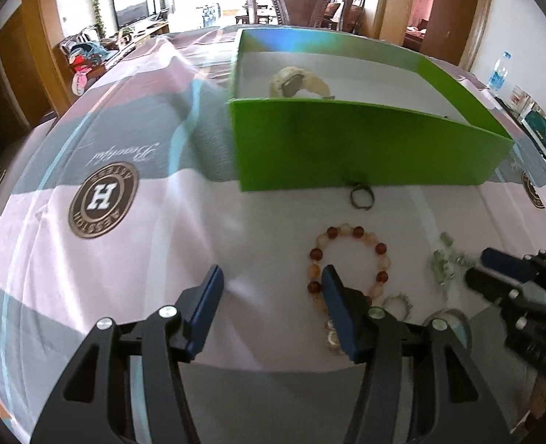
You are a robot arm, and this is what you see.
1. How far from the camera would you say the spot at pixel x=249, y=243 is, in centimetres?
Around 14.0 cm
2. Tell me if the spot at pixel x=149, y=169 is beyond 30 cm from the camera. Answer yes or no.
No
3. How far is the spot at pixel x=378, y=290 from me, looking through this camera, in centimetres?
Around 12.5 cm
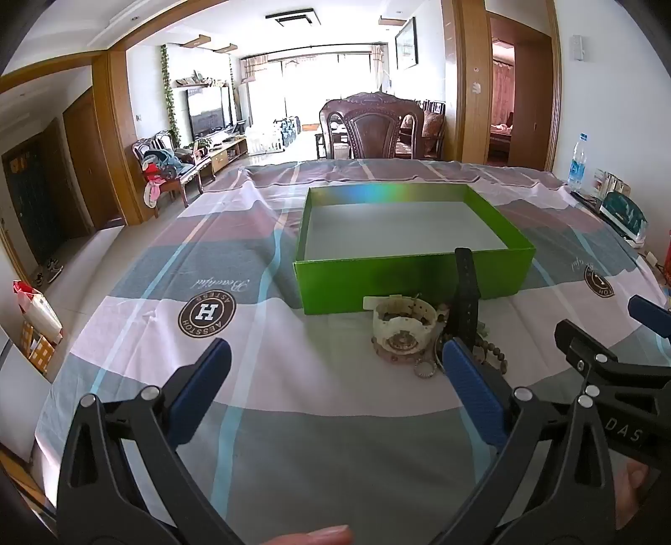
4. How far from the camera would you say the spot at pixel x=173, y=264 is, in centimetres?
Around 38.1 cm
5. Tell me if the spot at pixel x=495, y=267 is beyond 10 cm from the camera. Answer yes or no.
Yes
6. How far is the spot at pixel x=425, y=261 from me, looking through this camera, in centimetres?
Around 23.8 cm
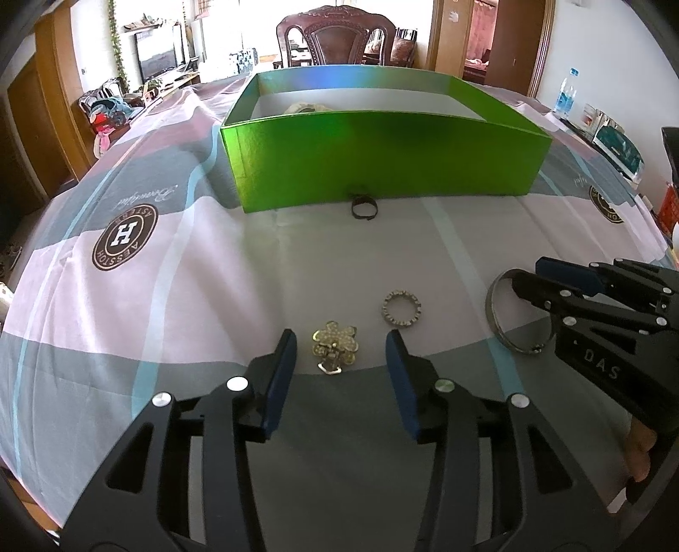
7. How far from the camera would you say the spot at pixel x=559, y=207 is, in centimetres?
Around 21.5 cm
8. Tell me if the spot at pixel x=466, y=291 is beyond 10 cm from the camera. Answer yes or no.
Yes
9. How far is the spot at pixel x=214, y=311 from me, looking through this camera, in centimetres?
Around 13.7 cm
